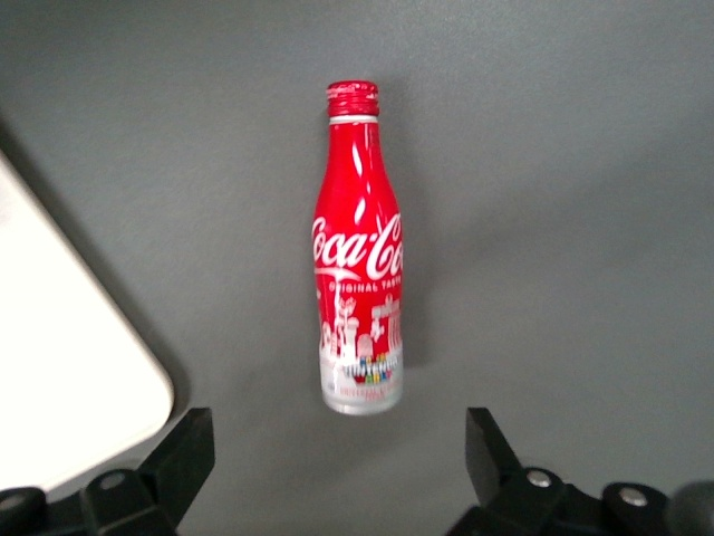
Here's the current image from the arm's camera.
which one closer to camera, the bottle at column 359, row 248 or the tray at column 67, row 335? bottle
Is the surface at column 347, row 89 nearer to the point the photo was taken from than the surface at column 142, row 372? yes
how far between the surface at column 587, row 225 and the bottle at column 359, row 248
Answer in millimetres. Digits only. 153
